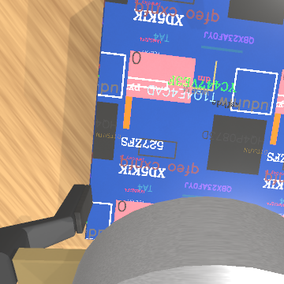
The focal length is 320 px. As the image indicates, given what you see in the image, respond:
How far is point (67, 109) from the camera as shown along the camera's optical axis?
0.24 metres

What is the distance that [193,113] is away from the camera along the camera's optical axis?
186mm

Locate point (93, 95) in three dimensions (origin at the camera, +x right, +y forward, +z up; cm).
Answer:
(-3.5, 24.1, 3.4)

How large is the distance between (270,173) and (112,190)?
3.76 inches

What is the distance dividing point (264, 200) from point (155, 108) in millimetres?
87

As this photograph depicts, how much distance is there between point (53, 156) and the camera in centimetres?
24.9

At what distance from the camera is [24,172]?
0.825ft

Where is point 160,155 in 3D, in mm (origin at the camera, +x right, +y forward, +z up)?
(11, 191, -8)

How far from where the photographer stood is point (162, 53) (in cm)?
18.1

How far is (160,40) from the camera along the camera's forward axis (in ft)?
0.59

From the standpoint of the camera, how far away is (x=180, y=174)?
19.2cm

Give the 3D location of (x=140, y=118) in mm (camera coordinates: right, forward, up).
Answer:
(-1, 187, 13)

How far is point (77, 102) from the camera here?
24.2 centimetres

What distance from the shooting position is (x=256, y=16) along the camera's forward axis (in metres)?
0.18
